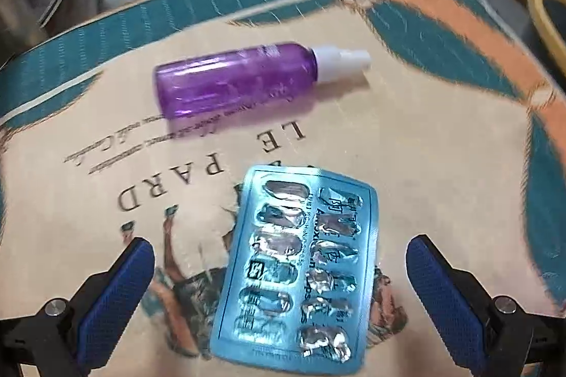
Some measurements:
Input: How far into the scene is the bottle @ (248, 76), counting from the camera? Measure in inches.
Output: The bottle @ (248, 76) sits about 6.4 inches away.
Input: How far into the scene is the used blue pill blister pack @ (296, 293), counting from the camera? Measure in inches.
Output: The used blue pill blister pack @ (296, 293) sits about 5.1 inches away.
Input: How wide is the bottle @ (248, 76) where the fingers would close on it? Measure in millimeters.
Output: Around 30 millimeters, I'd say.
